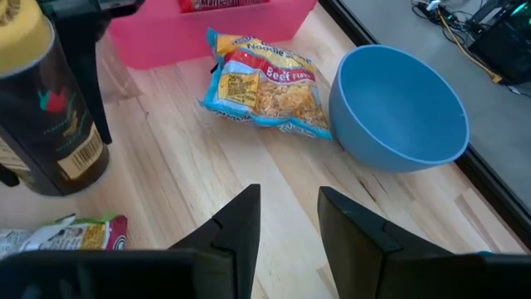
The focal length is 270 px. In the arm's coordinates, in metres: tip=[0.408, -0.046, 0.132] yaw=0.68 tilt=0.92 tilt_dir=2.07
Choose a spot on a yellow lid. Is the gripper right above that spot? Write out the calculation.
Yellow lid: at (25, 26)
Going straight down, the gripper lands at: (238, 257)
Gap right in the image ≈ -0.107 m
Gap up in the image ≈ 0.051 m
Image right, in the arm's axes = (cos(yaw), sin(yaw)) = (cos(0.68), sin(0.68)) = (0.778, 0.629)
Image up, in the arm's axes = (-sin(yaw), cos(yaw)) = (-0.629, 0.778)
Move = gap right × image right + gap up × image up = -0.107 × (0.778, 0.629) + 0.051 × (-0.629, 0.778) = (-0.115, -0.028) m
Goal = tip + move = (0.408, -0.046) + (-0.115, -0.028) = (0.293, -0.074) m
Distance to move = √((-0.115)² + (-0.028)²) = 0.118 m
Lined up (within 0.02 m)? 0.118 ≥ 0.02, so no
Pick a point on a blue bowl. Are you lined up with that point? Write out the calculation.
Blue bowl: at (399, 120)
Going straight down, the gripper lands at: (238, 257)
Gap right in the image ≈ 0.190 m
Gap up in the image ≈ 0.168 m
Image right, in the arm's axes = (cos(yaw), sin(yaw)) = (cos(0.68), sin(0.68)) = (0.778, 0.629)
Image up, in the arm's axes = (-sin(yaw), cos(yaw)) = (-0.629, 0.778)
Move = gap right × image right + gap up × image up = 0.190 × (0.778, 0.629) + 0.168 × (-0.629, 0.778) = (0.042, 0.250) m
Goal = tip + move = (0.408, -0.046) + (0.042, 0.250) = (0.450, 0.204) m
Distance to move = √(0.042² + 0.250²) = 0.254 m
Lined up (within 0.02 m)? 0.254 ≥ 0.02, so no
